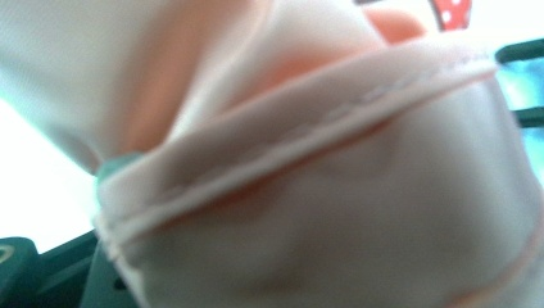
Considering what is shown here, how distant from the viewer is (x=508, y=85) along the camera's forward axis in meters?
0.308

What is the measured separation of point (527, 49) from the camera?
28.8cm

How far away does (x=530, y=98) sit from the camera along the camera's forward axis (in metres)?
0.302
